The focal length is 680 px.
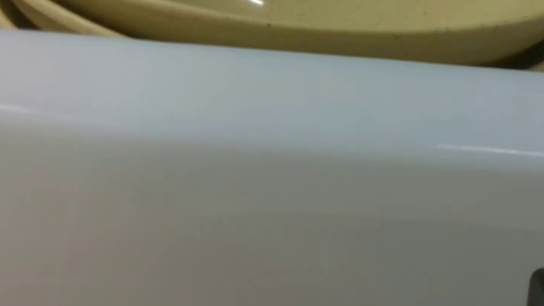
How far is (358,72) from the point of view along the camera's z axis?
13.4 cm

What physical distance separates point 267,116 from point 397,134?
0.078ft

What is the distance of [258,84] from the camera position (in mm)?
130

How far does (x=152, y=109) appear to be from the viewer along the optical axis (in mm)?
125

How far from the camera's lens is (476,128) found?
124 millimetres

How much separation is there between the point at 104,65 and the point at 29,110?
0.054 feet

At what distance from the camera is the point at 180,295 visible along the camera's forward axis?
183mm

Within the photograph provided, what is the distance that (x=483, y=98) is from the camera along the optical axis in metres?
0.129

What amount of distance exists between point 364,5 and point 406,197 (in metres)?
0.220

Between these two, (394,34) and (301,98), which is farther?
(394,34)

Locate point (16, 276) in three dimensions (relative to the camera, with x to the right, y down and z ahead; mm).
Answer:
(-65, 32, 182)

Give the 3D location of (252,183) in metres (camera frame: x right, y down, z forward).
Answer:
(-0.003, 0.006, 0.126)

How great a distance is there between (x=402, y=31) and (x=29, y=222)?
99mm

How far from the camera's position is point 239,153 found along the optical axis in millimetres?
122

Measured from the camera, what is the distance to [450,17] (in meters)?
0.299

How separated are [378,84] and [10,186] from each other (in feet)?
0.240

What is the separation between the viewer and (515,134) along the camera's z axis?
123mm

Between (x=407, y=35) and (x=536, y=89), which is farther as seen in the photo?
(x=407, y=35)

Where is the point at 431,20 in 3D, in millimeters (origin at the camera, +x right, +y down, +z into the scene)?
(73, -61, 306)

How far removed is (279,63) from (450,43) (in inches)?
2.48

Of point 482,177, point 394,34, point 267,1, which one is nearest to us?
point 482,177

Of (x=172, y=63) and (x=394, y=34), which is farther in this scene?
(x=394, y=34)

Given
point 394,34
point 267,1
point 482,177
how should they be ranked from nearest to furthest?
1. point 482,177
2. point 394,34
3. point 267,1
